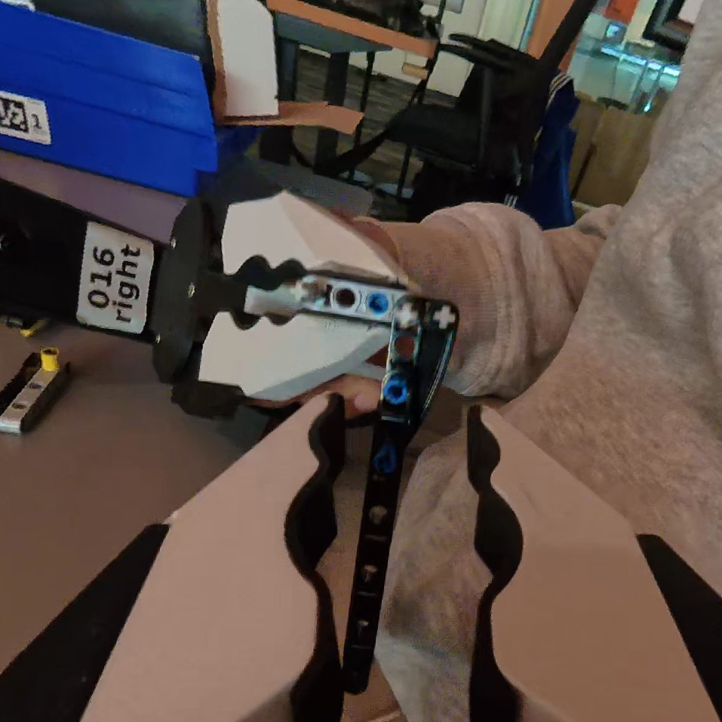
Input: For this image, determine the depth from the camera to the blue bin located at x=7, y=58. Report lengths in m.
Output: 0.512 meters
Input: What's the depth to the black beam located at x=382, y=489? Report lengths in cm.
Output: 13.7 centimeters
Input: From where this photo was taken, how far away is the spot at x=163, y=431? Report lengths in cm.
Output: 28.4 centimeters
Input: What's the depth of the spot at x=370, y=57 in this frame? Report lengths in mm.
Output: 3303 millimeters
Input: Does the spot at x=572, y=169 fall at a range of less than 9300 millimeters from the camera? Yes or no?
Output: Yes
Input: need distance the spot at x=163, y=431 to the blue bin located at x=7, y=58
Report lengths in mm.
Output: 371 millimeters
